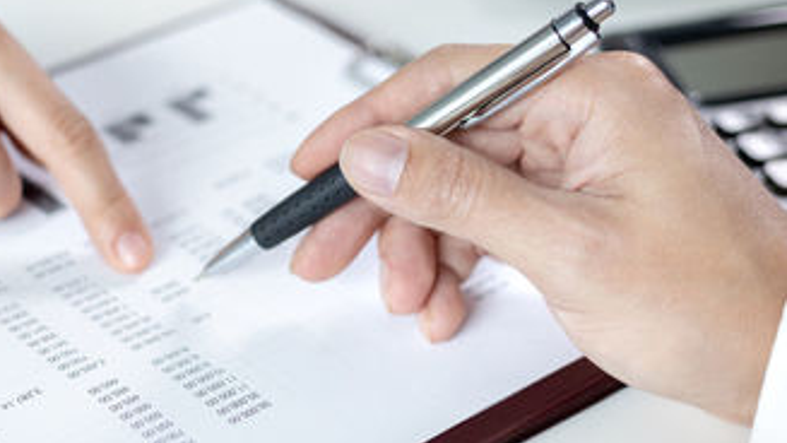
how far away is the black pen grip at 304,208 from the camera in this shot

52.1 centimetres

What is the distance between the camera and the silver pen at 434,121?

50.9 centimetres

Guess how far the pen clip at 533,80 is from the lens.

50.2 centimetres

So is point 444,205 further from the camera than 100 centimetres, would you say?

no

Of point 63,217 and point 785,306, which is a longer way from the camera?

point 63,217

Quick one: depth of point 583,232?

47.8 centimetres

